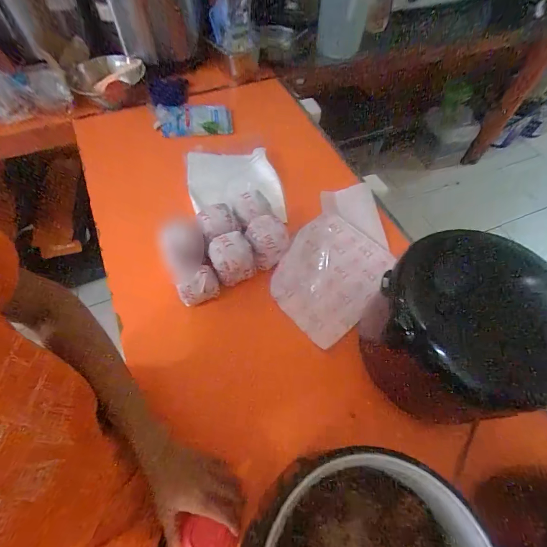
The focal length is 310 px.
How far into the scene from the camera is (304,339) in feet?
2.059

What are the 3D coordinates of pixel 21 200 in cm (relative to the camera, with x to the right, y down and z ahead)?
(-75.8, -21.9, 93.7)

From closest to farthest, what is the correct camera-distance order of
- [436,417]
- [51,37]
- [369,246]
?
[436,417], [369,246], [51,37]

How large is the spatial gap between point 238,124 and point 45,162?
0.605 meters

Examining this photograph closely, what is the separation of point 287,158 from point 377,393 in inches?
34.10

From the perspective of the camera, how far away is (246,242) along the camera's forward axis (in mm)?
634

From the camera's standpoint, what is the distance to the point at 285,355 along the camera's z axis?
623 mm

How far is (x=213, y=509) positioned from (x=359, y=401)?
0.973ft

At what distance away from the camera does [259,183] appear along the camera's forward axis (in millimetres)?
800

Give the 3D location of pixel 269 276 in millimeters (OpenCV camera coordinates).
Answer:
(-9, 6, 663)

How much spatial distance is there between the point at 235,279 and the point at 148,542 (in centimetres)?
42.3

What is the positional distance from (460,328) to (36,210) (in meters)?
1.154

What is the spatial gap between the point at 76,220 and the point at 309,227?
0.746 m

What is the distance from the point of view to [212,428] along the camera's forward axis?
601mm

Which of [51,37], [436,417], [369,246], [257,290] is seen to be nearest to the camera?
[436,417]

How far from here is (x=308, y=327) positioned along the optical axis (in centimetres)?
63.6

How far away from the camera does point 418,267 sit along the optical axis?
0.471 meters

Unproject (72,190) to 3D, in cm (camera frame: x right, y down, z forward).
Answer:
(-61.3, -25.4, 94.8)

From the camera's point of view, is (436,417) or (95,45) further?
(95,45)

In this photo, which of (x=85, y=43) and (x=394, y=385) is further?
(x=85, y=43)

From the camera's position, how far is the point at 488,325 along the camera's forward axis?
46.9cm

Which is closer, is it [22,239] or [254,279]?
[254,279]

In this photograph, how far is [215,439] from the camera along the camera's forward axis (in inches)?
23.36
